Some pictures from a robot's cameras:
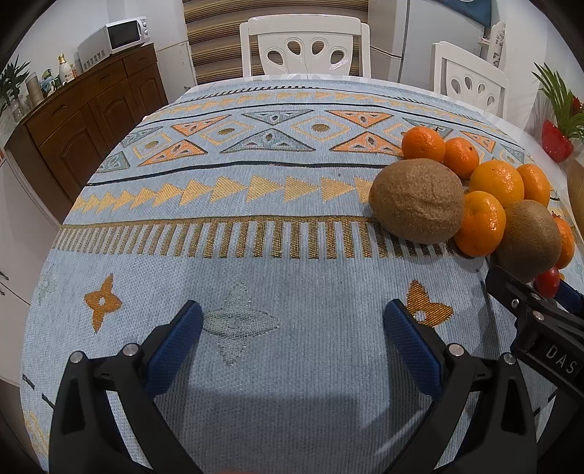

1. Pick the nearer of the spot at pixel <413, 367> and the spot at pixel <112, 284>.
spot at pixel <413, 367>
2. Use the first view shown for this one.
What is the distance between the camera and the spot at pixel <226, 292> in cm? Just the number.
11.8
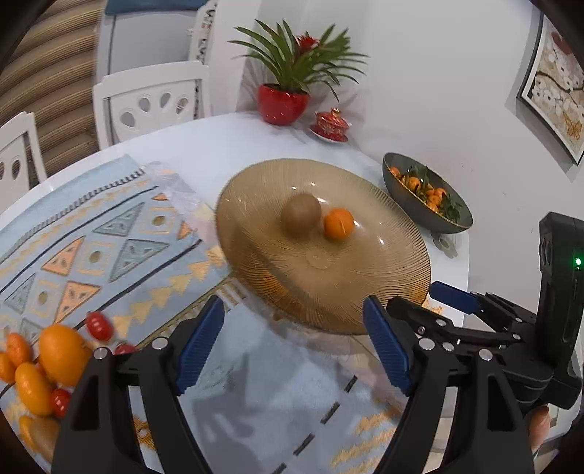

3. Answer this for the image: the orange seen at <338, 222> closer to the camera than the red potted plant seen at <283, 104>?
yes
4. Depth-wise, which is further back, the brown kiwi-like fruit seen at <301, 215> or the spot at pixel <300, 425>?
brown kiwi-like fruit seen at <301, 215>
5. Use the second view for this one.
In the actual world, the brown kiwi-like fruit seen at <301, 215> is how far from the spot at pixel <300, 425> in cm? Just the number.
24.9
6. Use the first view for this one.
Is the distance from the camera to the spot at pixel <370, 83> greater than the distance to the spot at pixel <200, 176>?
yes
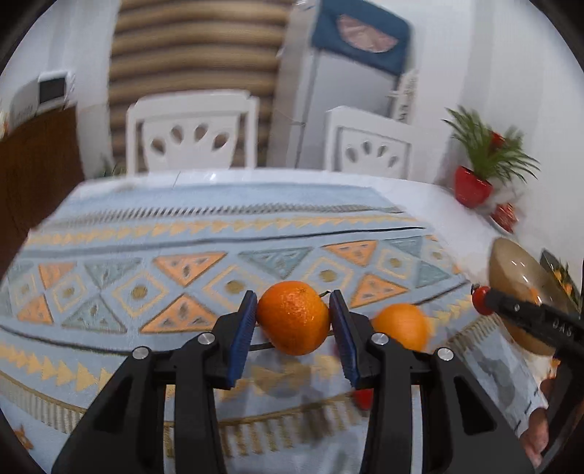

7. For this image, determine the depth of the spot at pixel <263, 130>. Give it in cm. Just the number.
155.0
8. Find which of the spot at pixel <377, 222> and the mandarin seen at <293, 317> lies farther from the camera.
spot at pixel <377, 222>
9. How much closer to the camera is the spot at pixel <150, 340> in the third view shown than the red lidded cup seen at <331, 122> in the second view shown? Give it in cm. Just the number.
39.4
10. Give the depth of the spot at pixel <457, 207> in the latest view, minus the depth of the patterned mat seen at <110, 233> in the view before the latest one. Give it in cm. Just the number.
35.1
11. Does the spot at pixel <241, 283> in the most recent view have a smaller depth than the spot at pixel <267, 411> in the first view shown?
no
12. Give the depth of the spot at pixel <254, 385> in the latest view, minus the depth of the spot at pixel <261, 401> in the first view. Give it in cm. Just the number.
6.0
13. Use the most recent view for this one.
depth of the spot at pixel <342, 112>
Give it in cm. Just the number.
55.8
